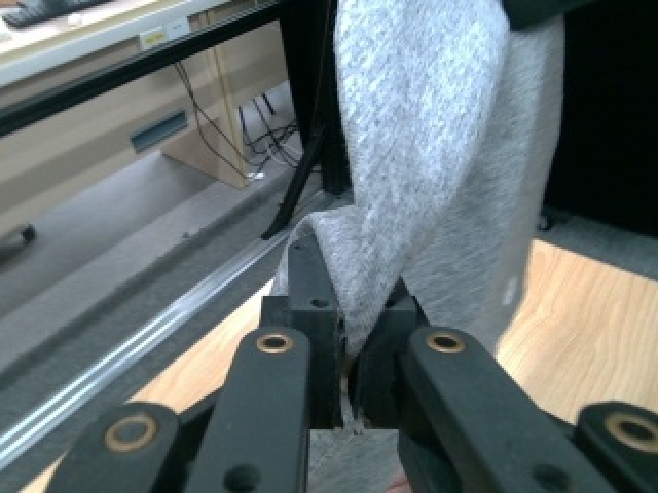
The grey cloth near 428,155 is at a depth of 9.1 centimeters.
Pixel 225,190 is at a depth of 176.7 centimeters.
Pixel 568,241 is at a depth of 141.6 centimeters.
